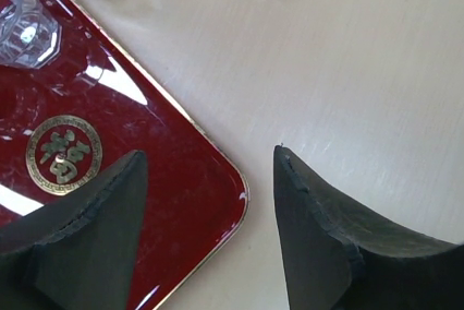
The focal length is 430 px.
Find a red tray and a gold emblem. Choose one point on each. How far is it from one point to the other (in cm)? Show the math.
Red tray: at (41, 130), depth ~ 30.1 cm
Gold emblem: at (65, 144), depth ~ 29.9 cm
Offset in the image plane ~ 2.0 cm
Depth offset = 30.1 - 29.9 = 0.2 cm
Straight-line distance = sqrt(offset in the image plane**2 + depth offset**2) = sqrt(2.0**2 + 0.2**2) = 2.0 cm
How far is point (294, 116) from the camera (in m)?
0.294
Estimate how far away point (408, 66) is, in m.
0.293
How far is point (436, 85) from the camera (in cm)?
29.0
